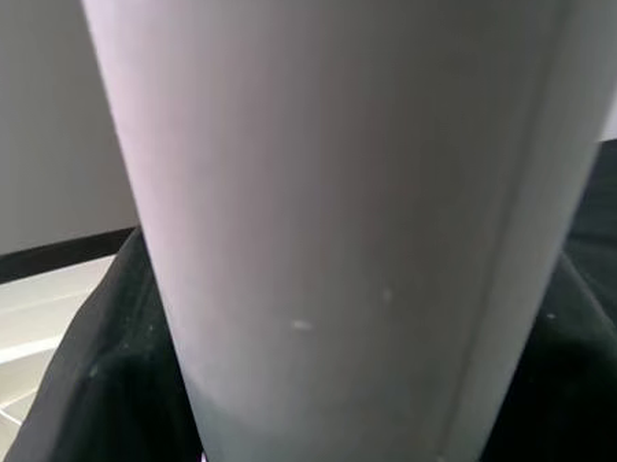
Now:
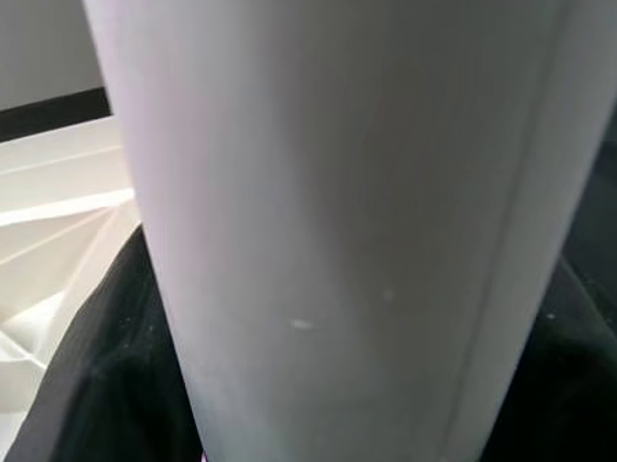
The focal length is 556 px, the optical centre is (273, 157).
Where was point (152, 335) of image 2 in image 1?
on the gripper
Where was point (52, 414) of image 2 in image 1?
on the gripper
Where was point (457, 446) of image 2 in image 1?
on the gripper
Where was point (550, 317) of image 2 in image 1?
on the gripper
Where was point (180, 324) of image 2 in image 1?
on the gripper
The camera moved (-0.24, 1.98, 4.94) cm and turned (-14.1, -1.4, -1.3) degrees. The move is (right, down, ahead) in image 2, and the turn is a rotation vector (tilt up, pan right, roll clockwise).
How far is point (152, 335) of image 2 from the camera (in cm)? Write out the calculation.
In image 1: it moves with the camera, so can't triangulate
Estimated depth ≈ 6.1 cm
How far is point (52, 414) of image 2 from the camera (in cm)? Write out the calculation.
In image 1: it moves with the camera, so can't triangulate
Estimated depth ≈ 5.6 cm
